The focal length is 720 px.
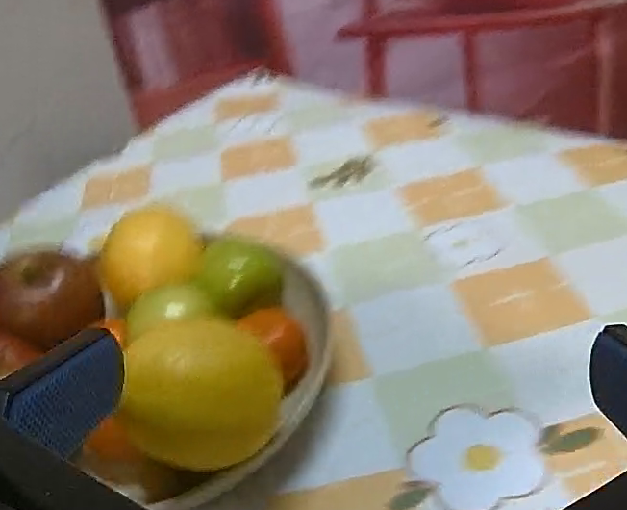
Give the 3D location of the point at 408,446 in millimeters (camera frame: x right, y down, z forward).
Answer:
(38, 80, 290)

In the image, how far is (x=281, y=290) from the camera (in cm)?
35.4

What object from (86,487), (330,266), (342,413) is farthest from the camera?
(330,266)

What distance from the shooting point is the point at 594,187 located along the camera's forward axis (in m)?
0.419

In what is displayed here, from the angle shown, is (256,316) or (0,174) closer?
(256,316)

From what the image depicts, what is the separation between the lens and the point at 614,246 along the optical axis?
36.6 cm

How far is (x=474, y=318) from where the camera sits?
0.346 metres

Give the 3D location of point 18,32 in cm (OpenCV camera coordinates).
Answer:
(-50.3, -36.0, 109.7)

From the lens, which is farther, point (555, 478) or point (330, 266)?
point (330, 266)

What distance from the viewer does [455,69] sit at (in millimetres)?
903

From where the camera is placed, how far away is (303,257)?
0.417 meters

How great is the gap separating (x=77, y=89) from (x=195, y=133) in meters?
0.666

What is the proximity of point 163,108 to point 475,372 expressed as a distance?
666mm

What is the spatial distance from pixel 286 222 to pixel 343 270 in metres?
0.069

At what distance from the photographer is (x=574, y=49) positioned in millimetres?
896

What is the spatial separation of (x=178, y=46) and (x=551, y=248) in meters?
0.602

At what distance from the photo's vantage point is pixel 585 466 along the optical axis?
0.260 metres

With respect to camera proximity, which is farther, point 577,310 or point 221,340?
point 577,310

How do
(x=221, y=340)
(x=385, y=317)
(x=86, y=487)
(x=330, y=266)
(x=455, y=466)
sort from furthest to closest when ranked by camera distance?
(x=330, y=266), (x=385, y=317), (x=455, y=466), (x=221, y=340), (x=86, y=487)

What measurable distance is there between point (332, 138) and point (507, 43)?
458 mm

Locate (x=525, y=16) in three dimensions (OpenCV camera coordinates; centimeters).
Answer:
(27.5, -30.6, 86.7)

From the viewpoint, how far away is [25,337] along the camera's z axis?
0.327m

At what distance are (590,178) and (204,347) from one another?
0.286m
